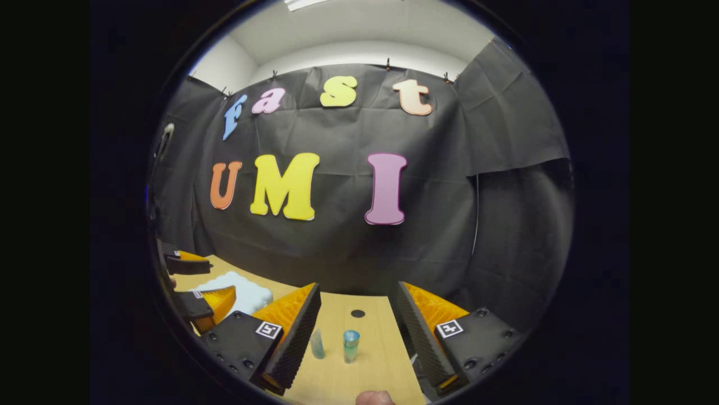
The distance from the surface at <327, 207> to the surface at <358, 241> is 0.213 metres.
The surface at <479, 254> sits 0.764 metres from the camera.
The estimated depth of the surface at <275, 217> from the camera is 0.829 metres.
